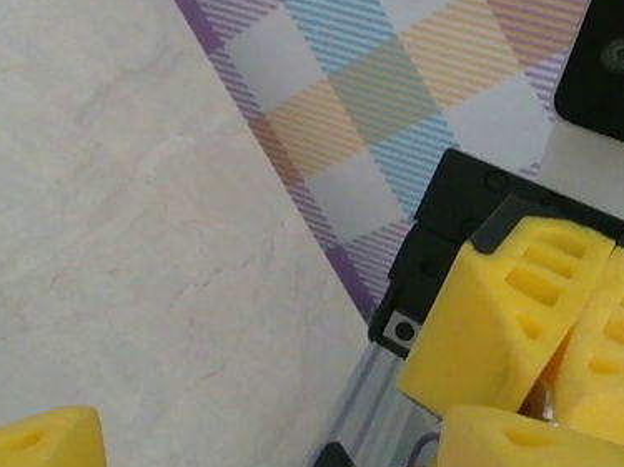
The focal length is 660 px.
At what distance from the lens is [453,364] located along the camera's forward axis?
0.13 meters

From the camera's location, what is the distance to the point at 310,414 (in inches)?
23.38

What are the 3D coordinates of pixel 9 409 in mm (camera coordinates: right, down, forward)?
(-174, 102, 369)

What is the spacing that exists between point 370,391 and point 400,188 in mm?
216

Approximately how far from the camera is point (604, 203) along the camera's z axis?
0.591ft

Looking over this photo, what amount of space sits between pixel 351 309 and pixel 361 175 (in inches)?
5.81

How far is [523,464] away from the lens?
74 mm

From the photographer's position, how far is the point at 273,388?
1.855 ft

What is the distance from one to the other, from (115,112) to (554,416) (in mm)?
477

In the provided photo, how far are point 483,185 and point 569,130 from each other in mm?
27

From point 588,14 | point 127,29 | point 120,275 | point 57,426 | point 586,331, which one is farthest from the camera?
point 127,29

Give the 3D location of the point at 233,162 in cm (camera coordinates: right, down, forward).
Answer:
(-7.7, -7.0, 63.2)

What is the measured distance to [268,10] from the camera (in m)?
0.69

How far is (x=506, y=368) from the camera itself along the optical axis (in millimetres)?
113

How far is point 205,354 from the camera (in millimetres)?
512

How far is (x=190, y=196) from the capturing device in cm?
56.3

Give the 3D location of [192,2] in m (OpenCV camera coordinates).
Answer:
(-0.135, -0.261, 0.715)

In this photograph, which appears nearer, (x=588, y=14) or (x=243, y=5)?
(x=588, y=14)

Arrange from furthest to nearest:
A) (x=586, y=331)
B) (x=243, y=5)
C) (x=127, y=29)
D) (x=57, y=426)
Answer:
(x=243, y=5)
(x=127, y=29)
(x=586, y=331)
(x=57, y=426)

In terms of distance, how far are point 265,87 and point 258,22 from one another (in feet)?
0.23

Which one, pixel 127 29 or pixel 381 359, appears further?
pixel 381 359

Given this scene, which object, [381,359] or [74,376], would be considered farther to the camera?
[381,359]

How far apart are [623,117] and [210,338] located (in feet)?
1.33
